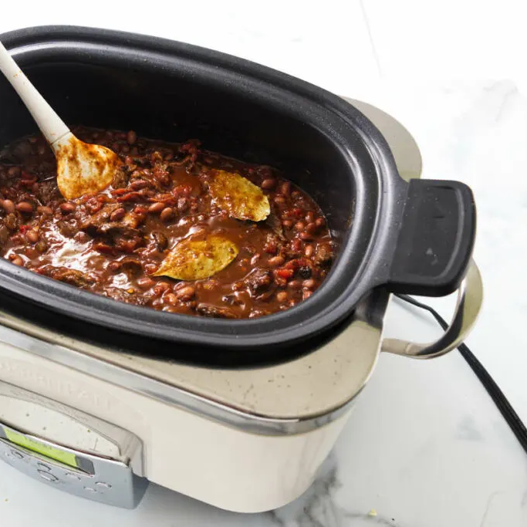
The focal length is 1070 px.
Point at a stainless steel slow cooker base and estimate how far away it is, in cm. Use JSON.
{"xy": [158, 381], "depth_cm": 67.0}
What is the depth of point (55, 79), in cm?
86.2
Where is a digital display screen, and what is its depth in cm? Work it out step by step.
Pixel: (42, 449)
Edges: (4, 432), (82, 468)
Span in the image = sqrt((82 - 4)**2 + (468 - 432)**2) = 86 px
Real span ~ 6.1 cm
Distance from the camera = focal length * real span / span in the image = 1070 * 6.1 / 86 = 75.9 cm
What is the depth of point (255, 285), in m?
0.77
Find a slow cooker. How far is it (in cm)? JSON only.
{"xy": [116, 354], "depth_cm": 67.6}
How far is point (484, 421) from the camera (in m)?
0.87
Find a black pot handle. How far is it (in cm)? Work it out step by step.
Pixel: (434, 238)
Edges: (420, 295), (449, 181)
Span in the image = sqrt((449 - 420)**2 + (295 - 181)**2) = 118 px
Real span ~ 7.5 cm
Distance from the camera = focal length * real span / span in the image = 1070 * 7.5 / 118 = 68.0 cm
